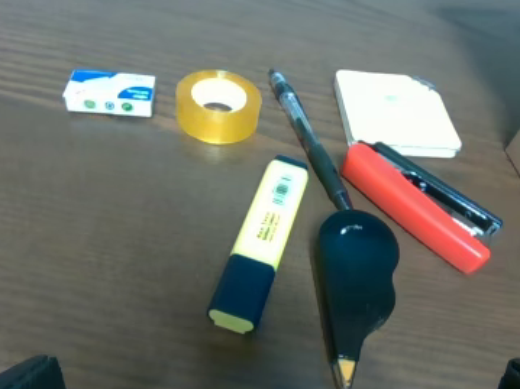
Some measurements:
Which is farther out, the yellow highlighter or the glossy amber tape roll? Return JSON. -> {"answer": "glossy amber tape roll"}
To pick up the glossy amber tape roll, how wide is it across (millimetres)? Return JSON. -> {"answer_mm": 53}
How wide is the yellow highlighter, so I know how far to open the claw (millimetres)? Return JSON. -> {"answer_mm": 24}
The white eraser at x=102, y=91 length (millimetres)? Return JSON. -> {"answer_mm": 53}
